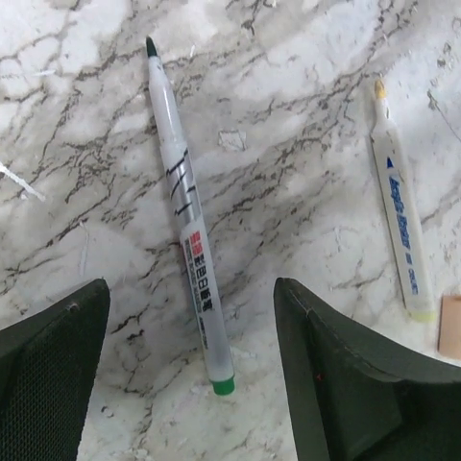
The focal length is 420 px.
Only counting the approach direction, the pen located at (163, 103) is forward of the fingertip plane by 0.05 m.
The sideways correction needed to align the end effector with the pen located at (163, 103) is 0.01 m to the left.
